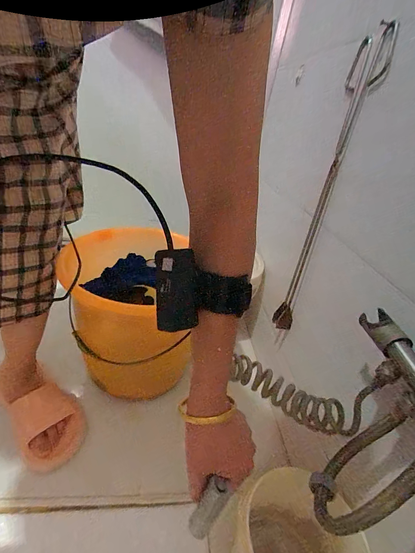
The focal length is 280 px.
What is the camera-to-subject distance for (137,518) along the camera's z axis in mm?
471

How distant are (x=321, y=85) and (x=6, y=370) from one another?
0.80 metres

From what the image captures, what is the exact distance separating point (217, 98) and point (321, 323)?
465 millimetres

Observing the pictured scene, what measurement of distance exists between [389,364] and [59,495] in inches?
21.43

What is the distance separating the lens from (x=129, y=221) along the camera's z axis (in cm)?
68.4

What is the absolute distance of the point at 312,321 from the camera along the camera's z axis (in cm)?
57.7

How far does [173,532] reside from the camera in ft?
1.51

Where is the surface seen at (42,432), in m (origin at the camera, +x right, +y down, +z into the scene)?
(-0.297, 0.280, 0.508)

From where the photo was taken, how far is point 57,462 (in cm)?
48.9

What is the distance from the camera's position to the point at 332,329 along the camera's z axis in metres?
0.53

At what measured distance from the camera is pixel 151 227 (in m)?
0.68

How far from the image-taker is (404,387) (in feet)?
0.98

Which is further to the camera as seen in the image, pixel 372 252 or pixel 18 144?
pixel 372 252

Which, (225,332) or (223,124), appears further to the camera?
(225,332)

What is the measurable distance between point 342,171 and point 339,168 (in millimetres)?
10

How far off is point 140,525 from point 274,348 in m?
0.42

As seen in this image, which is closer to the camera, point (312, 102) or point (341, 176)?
point (341, 176)

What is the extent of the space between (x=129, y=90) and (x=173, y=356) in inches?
28.12

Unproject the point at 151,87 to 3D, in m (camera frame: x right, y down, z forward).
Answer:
(-0.154, -0.519, 0.777)

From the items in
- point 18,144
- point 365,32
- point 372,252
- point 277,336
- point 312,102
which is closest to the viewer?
point 18,144

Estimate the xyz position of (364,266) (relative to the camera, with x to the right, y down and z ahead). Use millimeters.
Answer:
(243, -15, 437)

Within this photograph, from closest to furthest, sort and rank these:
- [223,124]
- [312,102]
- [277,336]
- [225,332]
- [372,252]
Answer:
[223,124] → [225,332] → [372,252] → [312,102] → [277,336]

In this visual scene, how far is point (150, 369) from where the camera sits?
60.9 centimetres
